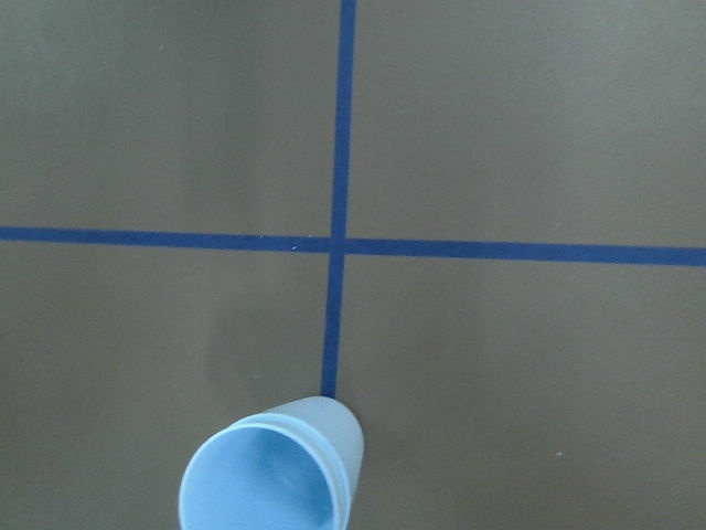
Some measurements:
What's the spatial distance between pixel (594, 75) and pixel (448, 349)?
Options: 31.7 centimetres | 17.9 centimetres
17.9 centimetres
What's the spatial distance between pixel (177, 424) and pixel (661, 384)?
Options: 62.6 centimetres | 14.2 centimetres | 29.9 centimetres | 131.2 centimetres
29.9 centimetres
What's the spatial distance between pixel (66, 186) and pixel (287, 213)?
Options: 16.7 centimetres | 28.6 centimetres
16.7 centimetres
